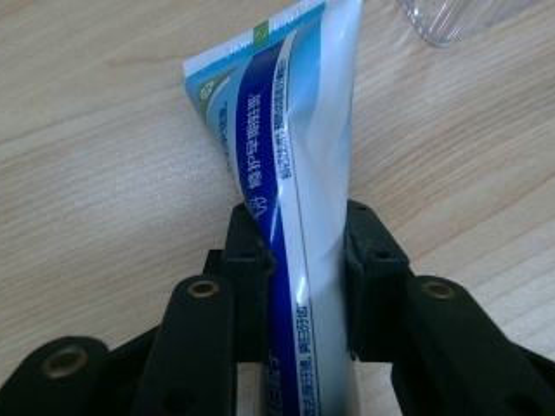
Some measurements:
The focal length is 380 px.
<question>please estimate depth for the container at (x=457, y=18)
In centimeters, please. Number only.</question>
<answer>12.4</answer>
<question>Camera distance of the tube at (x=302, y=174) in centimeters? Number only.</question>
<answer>7.6</answer>
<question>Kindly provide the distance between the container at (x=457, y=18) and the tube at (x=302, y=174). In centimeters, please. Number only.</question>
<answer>9.1</answer>
